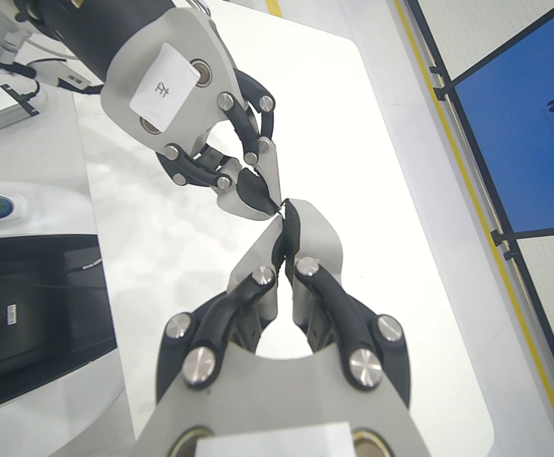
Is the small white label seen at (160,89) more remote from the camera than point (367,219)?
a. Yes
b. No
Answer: b.
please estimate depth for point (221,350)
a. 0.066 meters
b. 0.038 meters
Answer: a.
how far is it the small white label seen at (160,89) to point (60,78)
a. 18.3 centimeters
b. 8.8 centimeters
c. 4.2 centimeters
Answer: b.
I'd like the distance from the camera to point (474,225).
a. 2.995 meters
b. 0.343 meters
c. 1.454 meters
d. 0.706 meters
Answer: c.
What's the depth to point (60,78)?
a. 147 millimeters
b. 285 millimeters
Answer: a.
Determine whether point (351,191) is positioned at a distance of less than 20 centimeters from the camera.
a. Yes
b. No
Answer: b.
